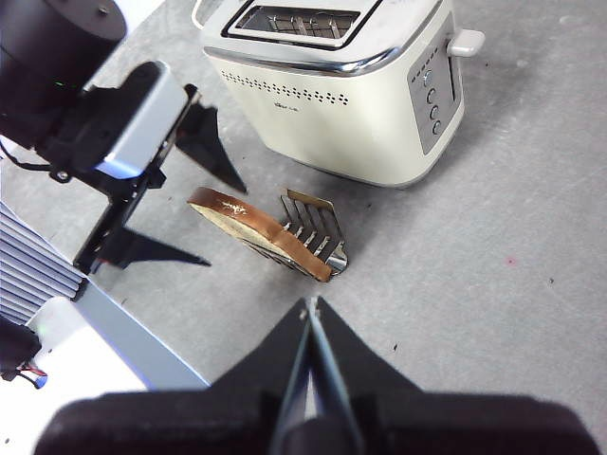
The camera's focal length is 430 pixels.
claw alignment to the toaster at pixel (x=332, y=105) (centimeters): 1.9 to the right, 3.4 up
the toaster at pixel (x=332, y=105) distance from lens (centimeters): 38.5
L/R of the bread at pixel (x=266, y=232) w.r.t. gripper: left
remaining stroke from the jaw tips to the rack at pixel (x=318, y=232) (centimeters): 34.3
